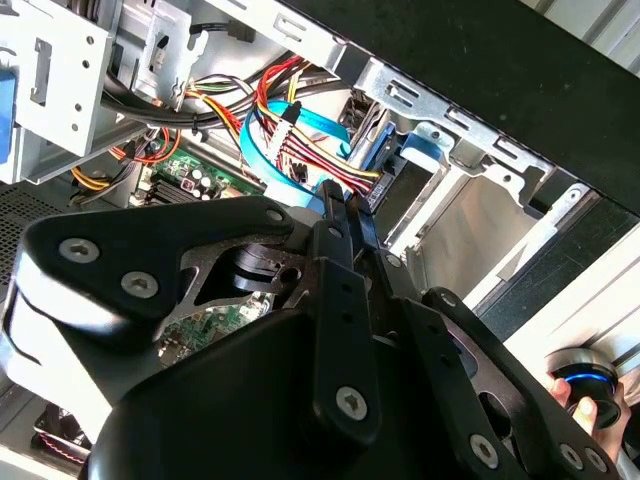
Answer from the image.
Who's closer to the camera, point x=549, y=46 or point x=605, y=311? point x=549, y=46
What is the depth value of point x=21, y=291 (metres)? 0.069 m
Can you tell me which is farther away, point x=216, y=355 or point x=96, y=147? point x=96, y=147
